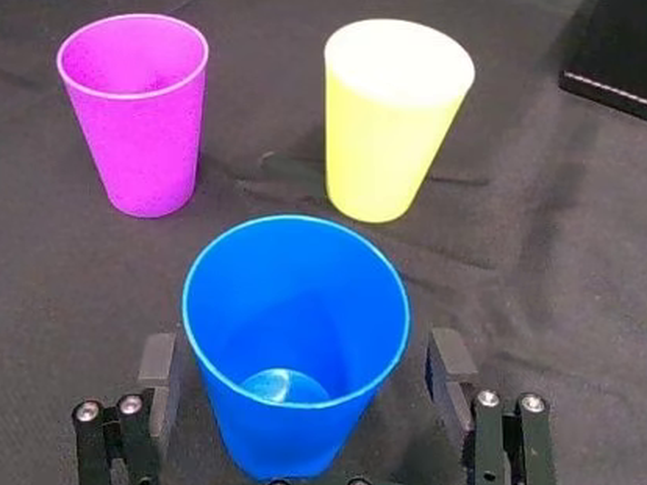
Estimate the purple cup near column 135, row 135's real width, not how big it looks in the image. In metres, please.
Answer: About 0.054 metres
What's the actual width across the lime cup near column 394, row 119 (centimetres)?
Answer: About 5.4 centimetres
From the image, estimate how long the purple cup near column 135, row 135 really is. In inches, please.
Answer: About 3.8 inches
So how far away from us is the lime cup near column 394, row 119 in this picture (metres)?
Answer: About 0.247 metres
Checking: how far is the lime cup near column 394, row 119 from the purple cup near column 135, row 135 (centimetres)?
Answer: About 10.6 centimetres
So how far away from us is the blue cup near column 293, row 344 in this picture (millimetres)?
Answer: About 234 millimetres
